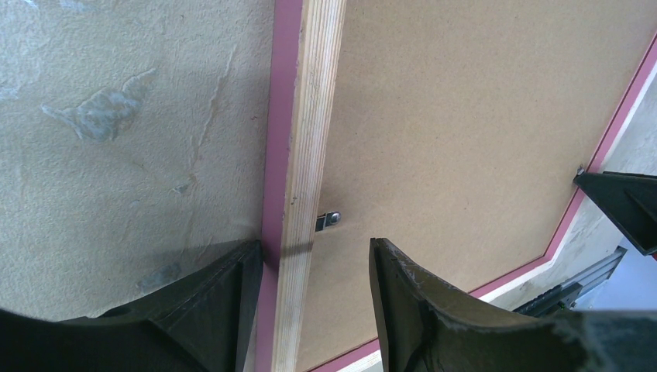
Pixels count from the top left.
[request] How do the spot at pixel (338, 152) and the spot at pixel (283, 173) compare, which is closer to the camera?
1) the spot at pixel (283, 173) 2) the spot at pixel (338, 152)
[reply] 1
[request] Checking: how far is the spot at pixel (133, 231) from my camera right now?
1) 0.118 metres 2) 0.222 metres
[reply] 1
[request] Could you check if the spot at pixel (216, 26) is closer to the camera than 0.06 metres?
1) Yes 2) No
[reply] 2
